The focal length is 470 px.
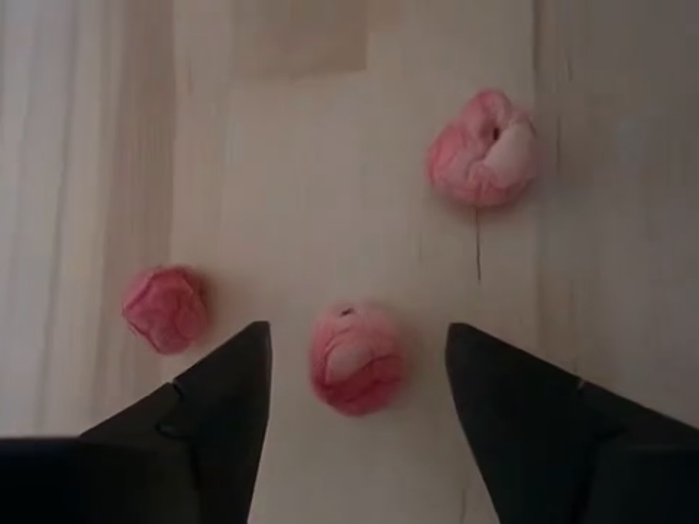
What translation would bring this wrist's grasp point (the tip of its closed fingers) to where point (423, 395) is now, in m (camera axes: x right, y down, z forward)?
(0.017, 0.016, 0.018)

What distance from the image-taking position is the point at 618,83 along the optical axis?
4.96 inches

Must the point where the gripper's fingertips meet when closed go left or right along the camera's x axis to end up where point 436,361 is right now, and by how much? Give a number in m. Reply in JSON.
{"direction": "right", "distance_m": 0.021}

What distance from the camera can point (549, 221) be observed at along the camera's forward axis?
0.126 metres

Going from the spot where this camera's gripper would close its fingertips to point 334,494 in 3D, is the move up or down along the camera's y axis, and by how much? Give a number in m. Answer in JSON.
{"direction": "down", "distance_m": 0.045}

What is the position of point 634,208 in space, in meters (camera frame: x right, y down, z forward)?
(0.070, -0.013, 0.121)

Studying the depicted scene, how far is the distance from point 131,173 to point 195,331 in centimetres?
6.5

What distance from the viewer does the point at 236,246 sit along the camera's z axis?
14.8 cm

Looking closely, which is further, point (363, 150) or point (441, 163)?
point (363, 150)

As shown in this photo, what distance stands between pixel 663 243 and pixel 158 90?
0.162 m

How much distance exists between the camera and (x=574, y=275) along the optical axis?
0.123 m

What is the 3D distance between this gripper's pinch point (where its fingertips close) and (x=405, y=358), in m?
0.025

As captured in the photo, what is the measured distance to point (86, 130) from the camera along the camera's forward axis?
17.1 centimetres

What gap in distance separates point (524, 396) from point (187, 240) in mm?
116

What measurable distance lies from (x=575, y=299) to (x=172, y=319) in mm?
109

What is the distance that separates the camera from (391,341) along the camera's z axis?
0.384 feet

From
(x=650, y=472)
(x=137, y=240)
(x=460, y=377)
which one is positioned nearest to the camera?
(x=650, y=472)

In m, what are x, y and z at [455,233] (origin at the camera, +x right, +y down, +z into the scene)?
(0.029, -0.008, 0.131)

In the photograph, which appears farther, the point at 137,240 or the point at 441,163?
the point at 137,240

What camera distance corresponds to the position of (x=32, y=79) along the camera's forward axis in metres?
0.182

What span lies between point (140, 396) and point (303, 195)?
8.5 centimetres

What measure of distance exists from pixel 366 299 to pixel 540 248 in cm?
4.8

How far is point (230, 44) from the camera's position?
0.159 m

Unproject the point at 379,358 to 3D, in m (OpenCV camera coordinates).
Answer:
(0.007, 0.023, 0.115)

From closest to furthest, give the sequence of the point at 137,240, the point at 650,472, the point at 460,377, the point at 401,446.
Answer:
the point at 650,472 → the point at 460,377 → the point at 401,446 → the point at 137,240

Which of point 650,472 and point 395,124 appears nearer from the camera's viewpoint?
point 650,472

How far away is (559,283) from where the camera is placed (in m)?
0.123
